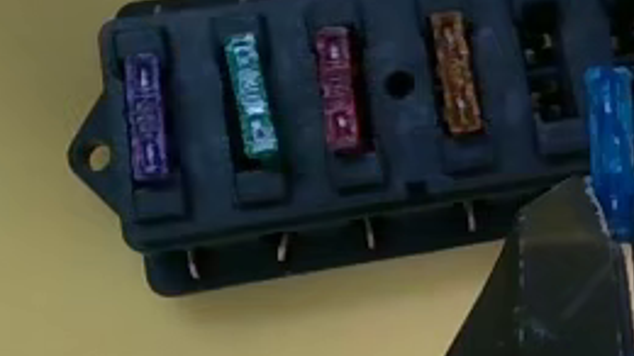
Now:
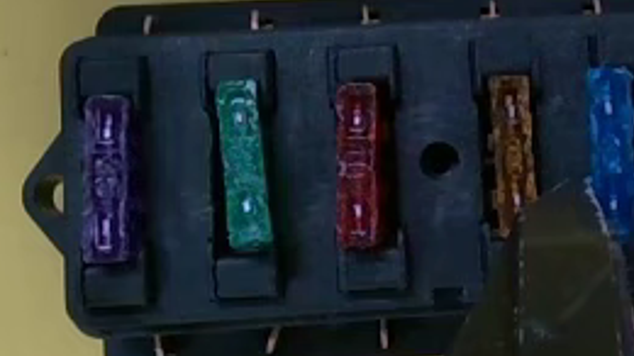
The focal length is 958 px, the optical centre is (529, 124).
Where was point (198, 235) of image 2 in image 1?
[219, 158]
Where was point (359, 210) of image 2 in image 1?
[342, 122]
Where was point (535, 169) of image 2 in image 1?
[473, 81]
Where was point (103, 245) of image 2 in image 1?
[149, 166]
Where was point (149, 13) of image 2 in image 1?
[158, 3]
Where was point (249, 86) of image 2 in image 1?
[249, 38]
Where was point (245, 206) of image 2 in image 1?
[255, 125]
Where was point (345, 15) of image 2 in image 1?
out of view
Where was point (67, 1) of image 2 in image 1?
[84, 1]
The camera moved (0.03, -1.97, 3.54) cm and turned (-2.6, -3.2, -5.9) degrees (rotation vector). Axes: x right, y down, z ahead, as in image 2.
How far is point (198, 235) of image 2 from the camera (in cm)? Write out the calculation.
In image 1: (219, 158)
Lens distortion: small
Without the rotation = (219, 158) rotated by (2.6, 3.2, 5.9) degrees = (277, 86)
Shift in y = 86 - 235 = -149 px
Pixels from centre = 86 - 124 = -38 px
Depth = (focal length × move down - pixels from centre × move ahead) / shift = (958 × (-1.97) - (-38) × 3.54) / (-149) = (-1887.26 - (-134.52)) / (-149) = -1752.74 / (-149) = 11.8 cm
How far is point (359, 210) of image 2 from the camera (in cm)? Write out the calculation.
In image 1: (342, 122)
Lens distortion: small
Without the rotation = (342, 122) rotated by (2.6, 3.2, 5.9) degrees = (400, 62)
Shift in y = 62 - 210 = -148 px
Pixels from centre = 62 - 124 = -62 px
Depth = (focal length × move down - pixels from centre × move ahead) / shift = (958 × (-1.97) - (-62) × 3.54) / (-148) = (-1887.26 - (-219.48)) / (-148) = -1667.78 / (-148) = 11.3 cm
